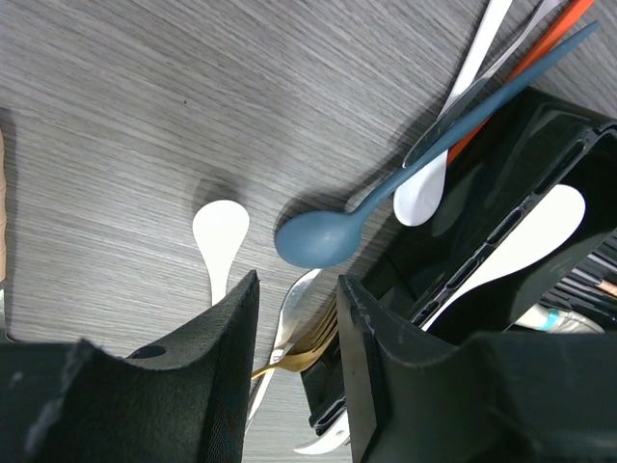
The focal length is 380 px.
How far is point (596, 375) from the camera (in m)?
0.03
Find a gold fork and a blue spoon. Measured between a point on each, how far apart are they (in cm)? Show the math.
Gold fork: at (309, 347), depth ≈ 24.6 cm
Blue spoon: at (318, 238), depth ≈ 18.7 cm
Offset in the image plane ≈ 7.2 cm
Depth offset = 24.6 - 18.7 = 5.9 cm
Distance = √(offset in the image plane² + depth offset²) = √(7.2² + 5.9²) = 9.3 cm
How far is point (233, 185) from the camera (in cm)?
17.2
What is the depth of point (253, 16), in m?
0.13
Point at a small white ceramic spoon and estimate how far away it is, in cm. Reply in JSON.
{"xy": [222, 222], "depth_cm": 16.8}
